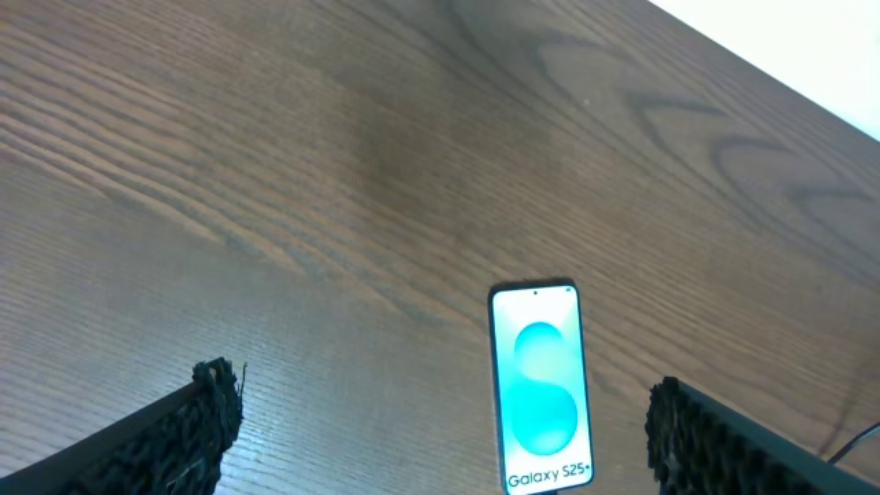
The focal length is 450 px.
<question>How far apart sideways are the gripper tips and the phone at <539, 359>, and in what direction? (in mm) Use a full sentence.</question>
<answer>To be in line with the phone at <539, 359>, the fingertips should slide 75 mm right.</answer>
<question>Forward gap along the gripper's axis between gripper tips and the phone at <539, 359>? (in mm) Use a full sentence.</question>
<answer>Looking down the gripper's axis, the fingertips are behind the phone at <539, 359> by 203 mm.</answer>
